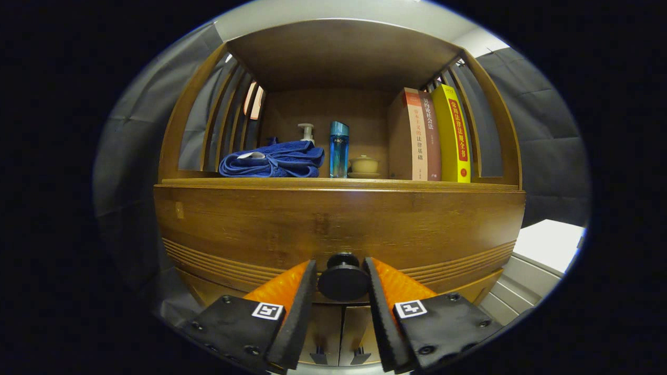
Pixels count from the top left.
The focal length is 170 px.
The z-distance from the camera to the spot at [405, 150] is 39.2cm.
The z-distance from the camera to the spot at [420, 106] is 34.9cm.
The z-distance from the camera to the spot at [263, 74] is 43.0cm.
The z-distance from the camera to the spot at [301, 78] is 47.4cm.
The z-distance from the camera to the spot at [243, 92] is 36.0cm.
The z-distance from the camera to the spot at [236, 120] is 35.8cm.
